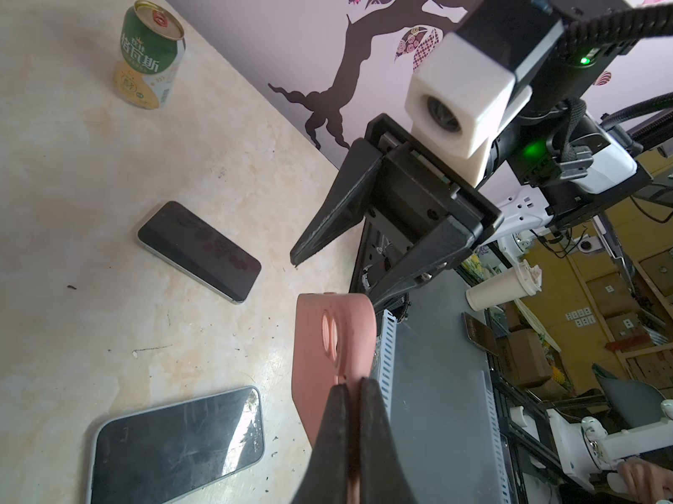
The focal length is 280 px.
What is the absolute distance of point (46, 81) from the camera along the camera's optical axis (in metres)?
0.351

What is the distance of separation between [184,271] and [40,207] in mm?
143

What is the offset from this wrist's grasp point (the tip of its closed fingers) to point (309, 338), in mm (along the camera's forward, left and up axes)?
(35, 16, 10)

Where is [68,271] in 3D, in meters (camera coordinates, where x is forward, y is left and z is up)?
(0.291, 0.263, -0.017)

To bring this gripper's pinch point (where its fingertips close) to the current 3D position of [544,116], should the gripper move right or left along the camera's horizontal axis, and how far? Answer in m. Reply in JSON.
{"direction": "right", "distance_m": 0.153}

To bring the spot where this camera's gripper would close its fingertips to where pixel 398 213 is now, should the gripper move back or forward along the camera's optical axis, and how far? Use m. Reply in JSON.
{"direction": "forward", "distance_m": 0.109}

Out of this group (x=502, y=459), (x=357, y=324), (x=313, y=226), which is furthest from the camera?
(x=502, y=459)

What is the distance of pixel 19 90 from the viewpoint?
1.076ft

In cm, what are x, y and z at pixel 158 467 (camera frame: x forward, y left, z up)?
(26.8, 15.9, -18.0)

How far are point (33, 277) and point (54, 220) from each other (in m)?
0.059

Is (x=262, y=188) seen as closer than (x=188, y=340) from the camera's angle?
No

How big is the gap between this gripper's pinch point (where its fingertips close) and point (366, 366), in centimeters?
1.2

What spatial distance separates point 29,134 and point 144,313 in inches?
8.68

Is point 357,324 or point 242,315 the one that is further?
point 242,315

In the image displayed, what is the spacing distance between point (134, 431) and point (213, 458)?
0.079 m

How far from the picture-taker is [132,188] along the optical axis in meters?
0.364

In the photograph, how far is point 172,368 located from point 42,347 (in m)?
0.104

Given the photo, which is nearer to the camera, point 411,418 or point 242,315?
point 242,315

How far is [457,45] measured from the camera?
0.101 m

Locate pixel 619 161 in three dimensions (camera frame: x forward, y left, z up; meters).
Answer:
(0.334, -0.354, 0.107)

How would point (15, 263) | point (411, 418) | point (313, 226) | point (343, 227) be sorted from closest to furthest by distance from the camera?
1. point (313, 226)
2. point (343, 227)
3. point (15, 263)
4. point (411, 418)

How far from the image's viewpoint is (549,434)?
0.827m

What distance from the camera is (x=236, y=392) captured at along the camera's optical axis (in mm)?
336

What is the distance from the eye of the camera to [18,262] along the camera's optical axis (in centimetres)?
27.1

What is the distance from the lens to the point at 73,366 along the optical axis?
26.7cm

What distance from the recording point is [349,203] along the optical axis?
0.180 meters

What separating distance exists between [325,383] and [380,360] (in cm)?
43.4
